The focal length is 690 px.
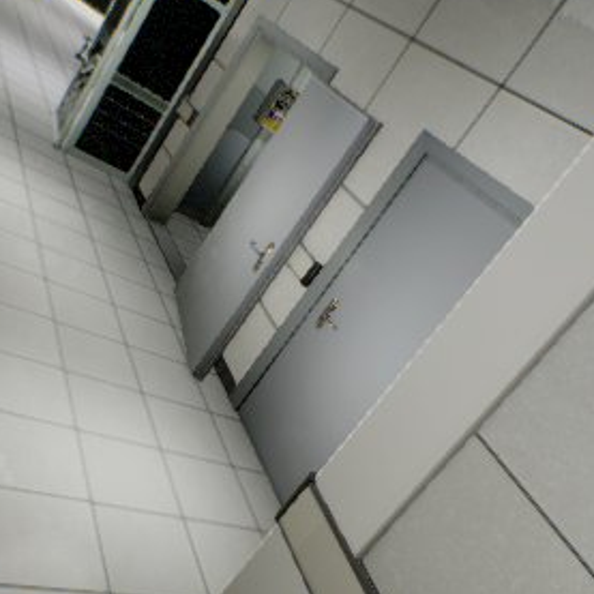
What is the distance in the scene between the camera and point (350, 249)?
4.32 meters

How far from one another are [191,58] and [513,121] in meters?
4.36

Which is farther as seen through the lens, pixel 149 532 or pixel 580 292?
pixel 149 532

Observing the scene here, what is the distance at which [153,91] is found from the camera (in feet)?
23.6

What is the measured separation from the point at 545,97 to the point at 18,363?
3088mm

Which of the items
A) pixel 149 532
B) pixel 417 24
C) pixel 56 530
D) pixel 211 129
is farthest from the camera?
pixel 211 129

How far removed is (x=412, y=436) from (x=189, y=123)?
557cm

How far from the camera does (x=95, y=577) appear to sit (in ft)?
8.97

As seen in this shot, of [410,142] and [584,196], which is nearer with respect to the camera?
[584,196]

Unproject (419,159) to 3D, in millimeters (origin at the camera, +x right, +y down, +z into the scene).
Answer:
(727, -800, 4123)

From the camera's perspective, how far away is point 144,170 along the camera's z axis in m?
7.35

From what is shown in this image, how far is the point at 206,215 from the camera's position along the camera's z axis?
26.0ft

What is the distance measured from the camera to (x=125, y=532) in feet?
10.0

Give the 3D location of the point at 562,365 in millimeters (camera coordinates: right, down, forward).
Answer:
(624, 164, 1589)

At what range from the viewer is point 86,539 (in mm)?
2886

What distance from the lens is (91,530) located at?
294 centimetres

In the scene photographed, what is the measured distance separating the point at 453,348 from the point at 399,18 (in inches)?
144

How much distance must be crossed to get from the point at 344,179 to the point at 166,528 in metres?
2.26

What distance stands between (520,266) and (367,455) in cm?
66

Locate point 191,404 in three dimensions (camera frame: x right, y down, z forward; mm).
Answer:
(-674, 701, 4391)

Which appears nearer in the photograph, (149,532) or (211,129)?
(149,532)

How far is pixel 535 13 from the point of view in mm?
3867

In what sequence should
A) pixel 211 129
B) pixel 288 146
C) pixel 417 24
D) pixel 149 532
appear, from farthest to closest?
pixel 211 129 > pixel 288 146 > pixel 417 24 > pixel 149 532
